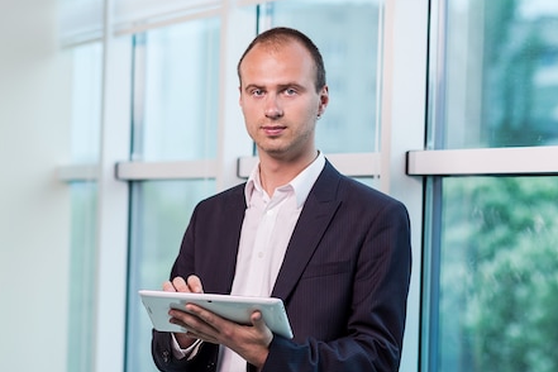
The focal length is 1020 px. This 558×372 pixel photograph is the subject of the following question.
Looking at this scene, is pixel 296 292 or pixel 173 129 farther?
pixel 173 129

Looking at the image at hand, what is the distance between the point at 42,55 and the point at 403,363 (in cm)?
275

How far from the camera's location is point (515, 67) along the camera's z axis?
291cm

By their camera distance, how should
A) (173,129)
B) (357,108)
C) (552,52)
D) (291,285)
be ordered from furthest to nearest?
(173,129), (357,108), (552,52), (291,285)

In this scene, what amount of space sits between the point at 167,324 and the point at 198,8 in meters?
2.20

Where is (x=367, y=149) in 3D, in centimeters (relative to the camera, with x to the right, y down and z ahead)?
(29, -12, 329)

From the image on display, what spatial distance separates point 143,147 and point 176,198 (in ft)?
1.26

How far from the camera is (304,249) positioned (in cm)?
222

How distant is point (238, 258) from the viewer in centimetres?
235

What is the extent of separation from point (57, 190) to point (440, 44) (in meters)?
2.50

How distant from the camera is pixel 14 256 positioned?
4.86m

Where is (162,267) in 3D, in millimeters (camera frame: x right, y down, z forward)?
(-511, 359, 4462)

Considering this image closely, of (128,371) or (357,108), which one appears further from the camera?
(128,371)

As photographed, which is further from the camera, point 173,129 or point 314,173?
point 173,129

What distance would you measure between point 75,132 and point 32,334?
1005 millimetres

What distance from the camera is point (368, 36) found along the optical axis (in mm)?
3315

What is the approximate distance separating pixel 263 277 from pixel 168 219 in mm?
2204

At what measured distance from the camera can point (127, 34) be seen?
14.8 feet

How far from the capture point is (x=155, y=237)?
14.9ft

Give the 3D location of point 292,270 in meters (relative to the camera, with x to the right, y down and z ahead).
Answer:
(0.03, 0.18, 2.20)

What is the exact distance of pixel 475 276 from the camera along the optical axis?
118 inches

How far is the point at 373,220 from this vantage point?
2189mm

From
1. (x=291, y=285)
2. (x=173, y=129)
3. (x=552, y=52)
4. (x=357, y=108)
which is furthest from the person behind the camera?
(x=173, y=129)
